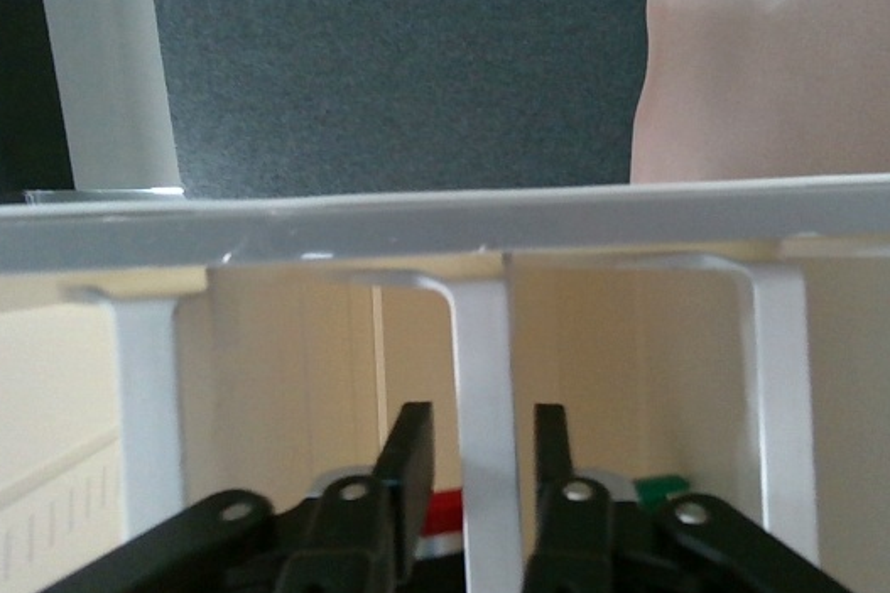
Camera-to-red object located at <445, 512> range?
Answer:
19.1 centimetres
